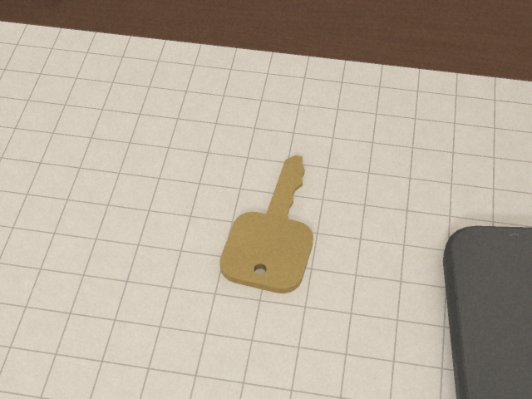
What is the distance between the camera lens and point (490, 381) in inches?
9.76

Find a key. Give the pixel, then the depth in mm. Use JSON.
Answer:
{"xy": [270, 240], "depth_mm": 284}

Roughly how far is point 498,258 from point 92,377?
5.00 inches

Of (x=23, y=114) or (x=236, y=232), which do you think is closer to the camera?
(x=236, y=232)

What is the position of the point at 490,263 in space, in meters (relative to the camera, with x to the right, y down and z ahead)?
(0.068, 0.020, 0.272)

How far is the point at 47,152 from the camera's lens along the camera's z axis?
31.1 cm

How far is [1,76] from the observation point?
33.5 cm

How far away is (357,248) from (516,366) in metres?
0.063

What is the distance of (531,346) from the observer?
25.5 cm

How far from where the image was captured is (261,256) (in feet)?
0.920

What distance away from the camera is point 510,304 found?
263 millimetres

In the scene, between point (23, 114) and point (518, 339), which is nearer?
point (518, 339)

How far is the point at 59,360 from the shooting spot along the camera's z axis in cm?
26.2

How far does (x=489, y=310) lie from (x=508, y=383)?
24 mm

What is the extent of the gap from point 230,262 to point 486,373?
0.275 feet

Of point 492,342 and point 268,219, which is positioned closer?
point 492,342

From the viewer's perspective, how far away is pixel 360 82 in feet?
1.089

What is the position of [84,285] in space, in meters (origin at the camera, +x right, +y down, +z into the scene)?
(-0.057, 0.027, 0.277)
